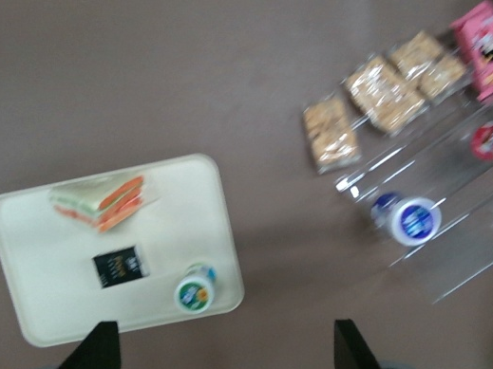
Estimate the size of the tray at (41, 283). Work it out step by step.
True size ≈ 38.7 cm
Opposite edges: (5, 276), (231, 229)
Size in the image = sqrt((231 - 5)^2 + (276 - 229)^2) = 231 px
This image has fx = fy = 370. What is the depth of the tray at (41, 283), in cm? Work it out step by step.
Distance from the camera = focal length * true size / size in the image = 370 * 38.7 / 231 = 62.0 cm
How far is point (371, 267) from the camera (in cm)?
61.4
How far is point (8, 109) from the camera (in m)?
0.577
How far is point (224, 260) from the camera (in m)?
0.607
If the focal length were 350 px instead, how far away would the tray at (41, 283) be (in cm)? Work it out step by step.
Distance from the camera = focal length * true size / size in the image = 350 * 38.7 / 231 = 58.6 cm
